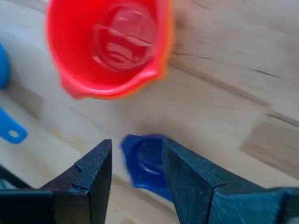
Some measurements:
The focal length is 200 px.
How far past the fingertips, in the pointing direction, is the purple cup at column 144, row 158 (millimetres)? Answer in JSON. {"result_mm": 62}
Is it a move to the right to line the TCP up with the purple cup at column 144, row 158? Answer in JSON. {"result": true}
